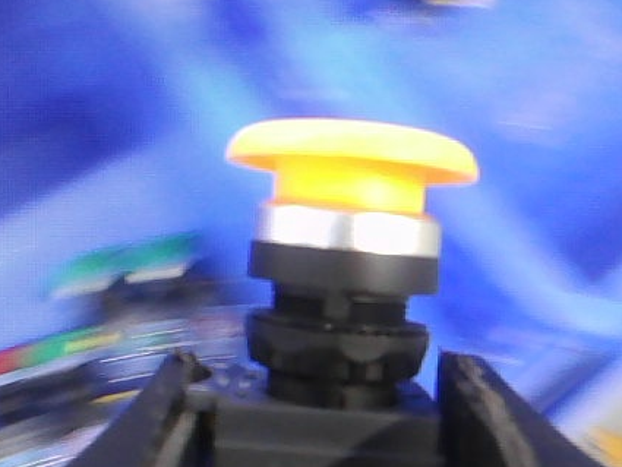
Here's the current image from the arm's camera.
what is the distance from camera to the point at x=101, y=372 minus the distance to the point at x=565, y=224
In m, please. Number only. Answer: -0.097
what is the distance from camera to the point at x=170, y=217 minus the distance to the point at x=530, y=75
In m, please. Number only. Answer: -0.084
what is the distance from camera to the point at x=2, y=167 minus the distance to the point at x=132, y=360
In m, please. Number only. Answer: 0.068
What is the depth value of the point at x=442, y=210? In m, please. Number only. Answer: 0.255
